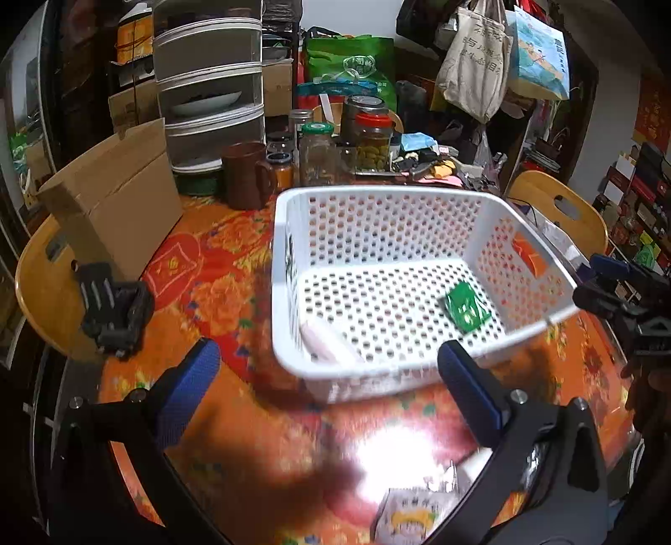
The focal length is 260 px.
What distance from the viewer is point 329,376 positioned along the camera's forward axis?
149 mm

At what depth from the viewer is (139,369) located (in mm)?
260

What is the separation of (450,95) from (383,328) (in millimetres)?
860

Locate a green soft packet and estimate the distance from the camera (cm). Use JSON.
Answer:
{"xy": [466, 307], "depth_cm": 32.8}

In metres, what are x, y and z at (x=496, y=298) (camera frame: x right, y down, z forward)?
(0.269, 0.051, 0.348)

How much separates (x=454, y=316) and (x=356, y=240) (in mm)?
178

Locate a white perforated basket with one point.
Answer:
(289, 268)

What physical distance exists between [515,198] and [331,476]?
3.257 ft

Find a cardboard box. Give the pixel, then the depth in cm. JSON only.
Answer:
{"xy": [121, 196], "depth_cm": 30.2}

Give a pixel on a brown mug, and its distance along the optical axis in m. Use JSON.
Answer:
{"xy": [247, 176], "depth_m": 0.476}

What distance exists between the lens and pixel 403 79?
3.338ft

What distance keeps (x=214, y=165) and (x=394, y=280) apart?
46.5cm

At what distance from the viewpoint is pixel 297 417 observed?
24.7cm

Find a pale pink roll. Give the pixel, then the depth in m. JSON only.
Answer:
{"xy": [324, 343], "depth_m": 0.287}

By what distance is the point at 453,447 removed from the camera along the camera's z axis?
0.215 metres

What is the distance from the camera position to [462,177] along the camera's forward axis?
0.670 metres

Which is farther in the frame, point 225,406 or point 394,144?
point 394,144

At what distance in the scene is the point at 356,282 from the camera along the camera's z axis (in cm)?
37.6

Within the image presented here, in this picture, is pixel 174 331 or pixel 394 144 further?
pixel 394 144

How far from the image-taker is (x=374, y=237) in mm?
373

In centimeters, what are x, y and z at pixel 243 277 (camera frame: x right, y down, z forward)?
(-13.3, 1.8, 39.0)

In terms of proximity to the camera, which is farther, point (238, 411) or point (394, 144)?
point (394, 144)
